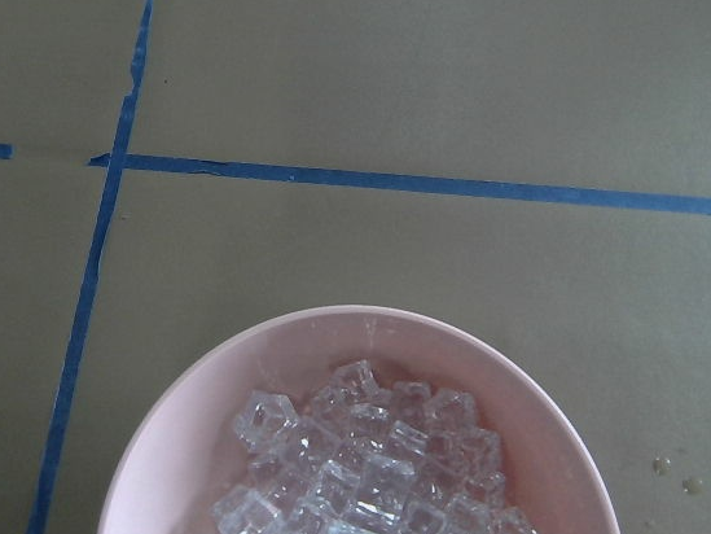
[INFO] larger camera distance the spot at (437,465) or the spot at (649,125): The spot at (649,125)
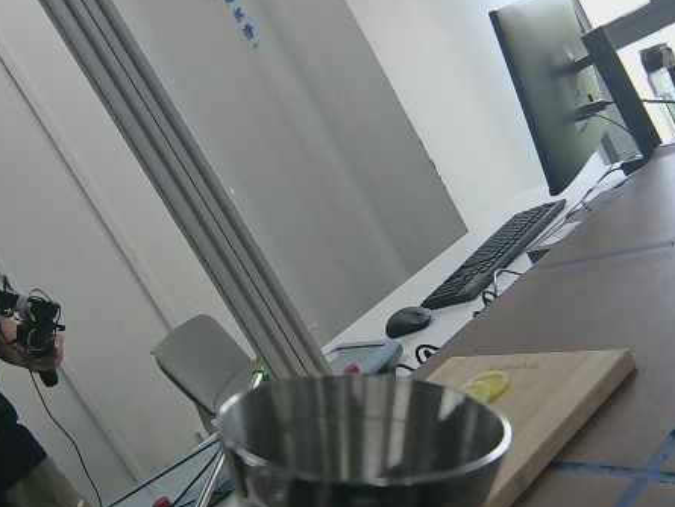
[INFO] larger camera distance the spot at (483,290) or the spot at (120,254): The spot at (120,254)
